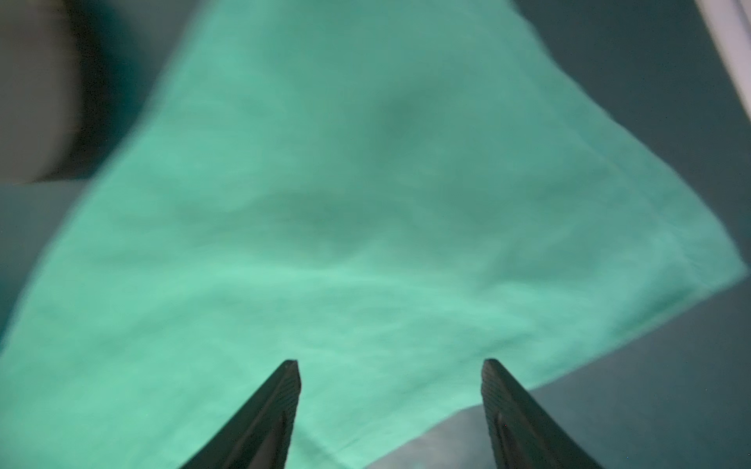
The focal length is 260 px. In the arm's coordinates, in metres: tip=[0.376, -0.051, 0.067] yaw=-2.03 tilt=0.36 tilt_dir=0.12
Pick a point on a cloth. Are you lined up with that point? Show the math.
Cloth: pixel (371, 202)
Spot straight below the gripper: (399, 312)
Gap right in the image ≈ -0.015 m
Gap up in the image ≈ 0.057 m
Image right, in the arm's axes = (cos(yaw), sin(yaw)) = (cos(-2.03), sin(-2.03)) = (-0.443, -0.896)
Image up, in the arm's axes = (-sin(yaw), cos(yaw)) = (0.896, -0.443)
Move = gap right × image right + gap up × image up = -0.015 × (-0.443, -0.896) + 0.057 × (0.896, -0.443) = (0.058, -0.012) m
Target = tip + move = (0.376, -0.051) + (0.058, -0.012) = (0.434, -0.063) m
Length of the move = √(0.058² + (-0.012)²) = 0.059 m
Lined up (within 0.02 m)? 0.059 ≥ 0.02, so no
